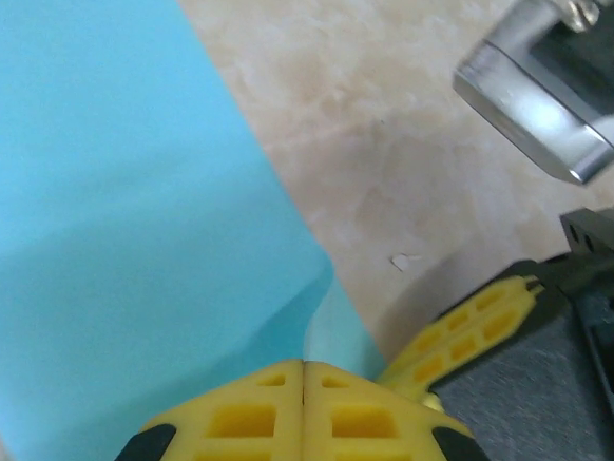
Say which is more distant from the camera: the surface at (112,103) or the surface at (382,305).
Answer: the surface at (382,305)
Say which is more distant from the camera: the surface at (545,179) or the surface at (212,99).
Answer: the surface at (545,179)
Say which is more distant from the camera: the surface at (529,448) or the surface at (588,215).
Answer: the surface at (588,215)
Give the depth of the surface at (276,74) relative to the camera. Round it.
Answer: 15 centimetres
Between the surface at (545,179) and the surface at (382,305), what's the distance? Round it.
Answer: 14 centimetres
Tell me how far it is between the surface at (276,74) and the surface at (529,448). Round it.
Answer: 14 centimetres
